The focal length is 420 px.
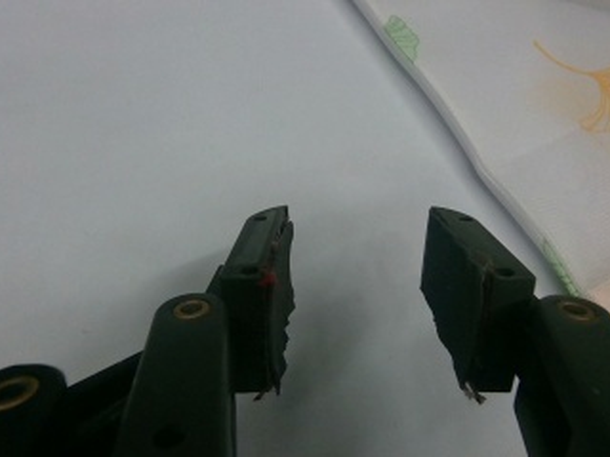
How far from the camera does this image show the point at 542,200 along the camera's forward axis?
0.154m

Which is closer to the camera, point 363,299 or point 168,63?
point 363,299

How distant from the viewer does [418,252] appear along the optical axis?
0.468 feet

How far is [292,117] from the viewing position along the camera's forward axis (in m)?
0.166

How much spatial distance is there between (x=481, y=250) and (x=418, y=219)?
7.1cm

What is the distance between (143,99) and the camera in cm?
16.6

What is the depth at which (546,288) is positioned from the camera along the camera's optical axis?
0.143 metres

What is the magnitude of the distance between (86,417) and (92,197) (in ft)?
0.325

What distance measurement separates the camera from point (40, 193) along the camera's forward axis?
0.146m

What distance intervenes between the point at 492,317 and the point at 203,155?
119 millimetres

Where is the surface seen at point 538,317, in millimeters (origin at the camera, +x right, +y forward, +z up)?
(38, 65, -14)

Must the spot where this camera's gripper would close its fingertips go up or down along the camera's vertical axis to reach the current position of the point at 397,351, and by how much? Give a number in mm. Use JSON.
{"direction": "down", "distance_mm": 36}

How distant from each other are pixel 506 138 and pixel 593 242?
0.052 metres

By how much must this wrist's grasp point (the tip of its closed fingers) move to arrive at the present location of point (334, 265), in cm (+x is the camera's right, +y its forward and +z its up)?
(-0.4, 2.8, -1.0)

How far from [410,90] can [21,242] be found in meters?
0.156

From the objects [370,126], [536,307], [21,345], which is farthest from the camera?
[370,126]

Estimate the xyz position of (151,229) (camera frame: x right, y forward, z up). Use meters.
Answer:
(-0.052, 0.142, 0.000)

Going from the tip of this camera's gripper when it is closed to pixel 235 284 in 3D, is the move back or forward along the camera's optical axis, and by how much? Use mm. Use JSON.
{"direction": "back", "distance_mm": 36}

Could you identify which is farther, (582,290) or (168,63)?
(168,63)

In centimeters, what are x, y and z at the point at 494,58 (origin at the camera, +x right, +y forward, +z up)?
(8.7, 18.6, 7.8)

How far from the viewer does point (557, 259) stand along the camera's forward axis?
0.143 metres

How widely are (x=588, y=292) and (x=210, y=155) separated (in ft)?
0.468

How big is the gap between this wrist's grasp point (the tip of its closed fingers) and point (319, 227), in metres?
0.035

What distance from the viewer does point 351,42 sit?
0.187m

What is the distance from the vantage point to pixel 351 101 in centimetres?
17.1

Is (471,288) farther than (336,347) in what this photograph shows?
No

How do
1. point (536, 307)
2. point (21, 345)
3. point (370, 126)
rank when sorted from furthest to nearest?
point (370, 126) → point (21, 345) → point (536, 307)
